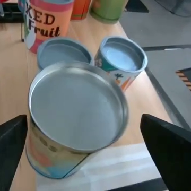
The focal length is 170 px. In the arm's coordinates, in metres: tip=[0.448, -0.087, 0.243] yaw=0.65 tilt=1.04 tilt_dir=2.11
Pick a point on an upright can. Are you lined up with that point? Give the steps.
Upright can: pixel (76, 117)
Spot straight below the gripper: (88, 125)
Error right in the image ≈ -0.009 m
Error up in the image ≈ 0.002 m
Image right, in the arm's axes = (cos(yaw), sin(yaw)) = (cos(0.65), sin(0.65)) = (0.796, 0.605)
Image up, in the arm's axes = (-sin(yaw), cos(yaw)) = (-0.605, 0.796)
Move = error right × image right + error up × image up = -0.009 × (0.796, 0.605) + 0.002 × (-0.605, 0.796) = (-0.008, -0.004) m
Goal = tip + move = (0.448, -0.087) + (-0.008, -0.004) = (0.440, -0.091) m
Length of the move = √((-0.008)² + (-0.004)²) = 0.009 m
Lined up (within 0.02 m)? 0.009 < 0.02, so yes
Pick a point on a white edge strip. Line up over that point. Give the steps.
White edge strip: pixel (116, 164)
Spot straight below the gripper: (88, 125)
Error right in the image ≈ 0.058 m
Error up in the image ≈ 0.007 m (measured in the arm's xy plane; from this camera angle, the point appears below the landing spot)
Image right, in the arm's axes = (cos(yaw), sin(yaw)) = (cos(0.65), sin(0.65)) = (0.796, 0.605)
Image up, in the arm's axes = (-sin(yaw), cos(yaw)) = (-0.605, 0.796)
Move = error right × image right + error up × image up = 0.058 × (0.796, 0.605) + 0.007 × (-0.605, 0.796) = (0.042, 0.041) m
Goal = tip + move = (0.448, -0.087) + (0.042, 0.041) = (0.490, -0.046) m
Length of the move = √(0.042² + 0.041²) = 0.059 m
Lined up to begin with (within 0.02 m)? 0.059 ≥ 0.02, so no
